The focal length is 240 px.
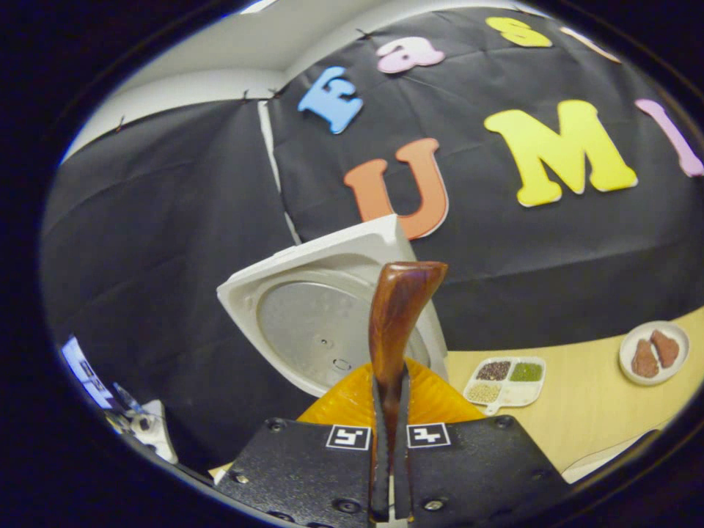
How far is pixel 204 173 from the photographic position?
0.742 m

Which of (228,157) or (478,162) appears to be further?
(228,157)

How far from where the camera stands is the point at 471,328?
0.534 m

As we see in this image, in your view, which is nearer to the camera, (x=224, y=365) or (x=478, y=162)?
(x=478, y=162)

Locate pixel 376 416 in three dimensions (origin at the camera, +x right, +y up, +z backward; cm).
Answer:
(0.7, -6.9, -7.4)

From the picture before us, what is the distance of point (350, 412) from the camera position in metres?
0.078

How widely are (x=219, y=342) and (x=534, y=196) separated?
109.7 centimetres

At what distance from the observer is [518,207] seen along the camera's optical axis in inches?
16.52

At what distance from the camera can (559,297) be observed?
384mm

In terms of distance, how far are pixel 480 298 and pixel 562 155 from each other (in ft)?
1.546

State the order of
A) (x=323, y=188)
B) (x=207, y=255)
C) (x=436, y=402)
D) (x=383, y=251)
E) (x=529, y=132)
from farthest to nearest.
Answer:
(x=207, y=255)
(x=323, y=188)
(x=529, y=132)
(x=383, y=251)
(x=436, y=402)

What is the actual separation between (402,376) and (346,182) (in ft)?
1.992

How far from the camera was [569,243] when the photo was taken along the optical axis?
1.158 feet

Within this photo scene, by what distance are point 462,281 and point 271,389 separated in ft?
2.769

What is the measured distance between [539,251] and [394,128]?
0.515 metres

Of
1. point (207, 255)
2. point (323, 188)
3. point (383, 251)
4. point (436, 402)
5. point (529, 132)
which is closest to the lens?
point (436, 402)

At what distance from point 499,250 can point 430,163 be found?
0.966ft

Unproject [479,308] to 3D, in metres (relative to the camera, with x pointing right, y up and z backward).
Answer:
(0.319, -0.128, -0.513)

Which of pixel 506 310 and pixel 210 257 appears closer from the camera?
pixel 506 310

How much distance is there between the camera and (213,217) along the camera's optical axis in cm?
75.7

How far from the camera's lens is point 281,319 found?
218mm

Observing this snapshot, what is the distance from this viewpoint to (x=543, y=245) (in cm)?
39.9

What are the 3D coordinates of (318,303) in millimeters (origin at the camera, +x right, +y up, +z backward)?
(-29, -37, -193)
